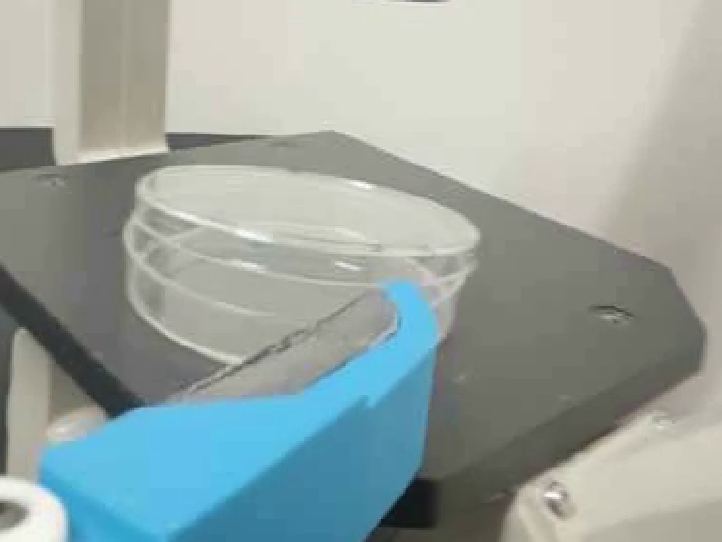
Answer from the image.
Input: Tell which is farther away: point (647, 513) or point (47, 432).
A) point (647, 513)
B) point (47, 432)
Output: B) point (47, 432)
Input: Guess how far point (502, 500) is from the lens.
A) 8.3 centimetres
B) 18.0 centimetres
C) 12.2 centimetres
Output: B) 18.0 centimetres
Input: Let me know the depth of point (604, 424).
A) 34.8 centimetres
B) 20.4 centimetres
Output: B) 20.4 centimetres
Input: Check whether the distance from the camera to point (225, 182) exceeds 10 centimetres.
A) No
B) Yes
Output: B) Yes
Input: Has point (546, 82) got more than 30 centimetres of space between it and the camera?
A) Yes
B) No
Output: A) Yes
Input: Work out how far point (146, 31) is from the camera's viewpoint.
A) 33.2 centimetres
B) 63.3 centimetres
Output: A) 33.2 centimetres
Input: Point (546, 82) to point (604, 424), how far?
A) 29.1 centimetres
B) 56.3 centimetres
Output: A) 29.1 centimetres
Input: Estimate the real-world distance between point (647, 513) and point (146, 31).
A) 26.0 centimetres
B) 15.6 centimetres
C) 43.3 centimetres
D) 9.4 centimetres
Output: A) 26.0 centimetres
